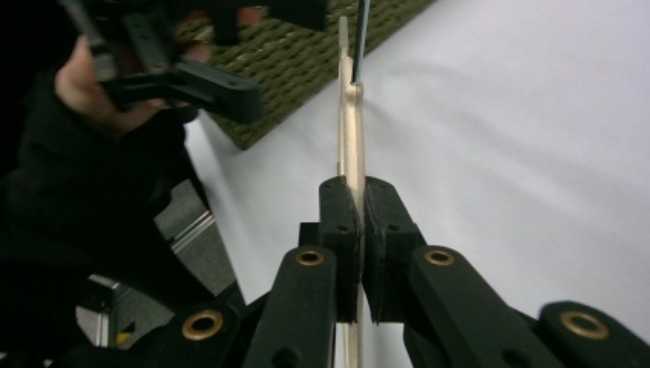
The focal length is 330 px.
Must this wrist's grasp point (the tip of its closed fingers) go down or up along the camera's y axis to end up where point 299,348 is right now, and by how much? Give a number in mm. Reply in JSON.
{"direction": "down", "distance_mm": 17}

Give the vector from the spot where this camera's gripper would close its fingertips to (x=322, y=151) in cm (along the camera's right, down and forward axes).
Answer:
(-1.0, -3.7, 20.1)

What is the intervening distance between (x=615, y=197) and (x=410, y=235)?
168 mm

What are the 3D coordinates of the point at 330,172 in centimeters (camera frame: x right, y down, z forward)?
(0.5, -1.0, 29.0)

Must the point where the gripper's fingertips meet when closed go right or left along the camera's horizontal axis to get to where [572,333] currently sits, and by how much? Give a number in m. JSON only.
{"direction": "right", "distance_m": 0.030}

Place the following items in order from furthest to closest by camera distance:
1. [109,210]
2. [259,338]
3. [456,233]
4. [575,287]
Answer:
[109,210] → [456,233] → [575,287] → [259,338]

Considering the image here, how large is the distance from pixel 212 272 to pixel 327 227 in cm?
133.0

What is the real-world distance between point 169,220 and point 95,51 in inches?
64.09

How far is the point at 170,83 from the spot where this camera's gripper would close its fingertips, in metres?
0.108

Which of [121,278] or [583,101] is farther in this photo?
[121,278]

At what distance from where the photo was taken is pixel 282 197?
300mm

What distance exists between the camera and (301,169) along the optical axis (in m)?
0.312

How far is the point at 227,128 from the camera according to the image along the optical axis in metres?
0.358

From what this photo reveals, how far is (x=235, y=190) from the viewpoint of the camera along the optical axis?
339mm

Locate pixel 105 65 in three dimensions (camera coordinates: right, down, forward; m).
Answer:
(-0.103, -0.056, 0.155)

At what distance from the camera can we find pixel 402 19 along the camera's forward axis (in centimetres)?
37.5

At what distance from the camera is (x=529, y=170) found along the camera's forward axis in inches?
8.17

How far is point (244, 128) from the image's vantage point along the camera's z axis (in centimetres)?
36.4

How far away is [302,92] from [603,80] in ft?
0.852

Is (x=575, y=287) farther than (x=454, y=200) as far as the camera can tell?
No

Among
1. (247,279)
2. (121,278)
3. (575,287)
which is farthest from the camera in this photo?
(121,278)

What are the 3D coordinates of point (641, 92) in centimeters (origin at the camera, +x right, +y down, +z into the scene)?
(19.6, -5.6, 20.5)

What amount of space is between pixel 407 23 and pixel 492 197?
0.853 ft

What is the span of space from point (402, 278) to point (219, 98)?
11.3cm

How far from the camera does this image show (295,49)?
0.341 meters

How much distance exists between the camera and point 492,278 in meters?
0.180

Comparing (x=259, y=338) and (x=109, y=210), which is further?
(x=109, y=210)
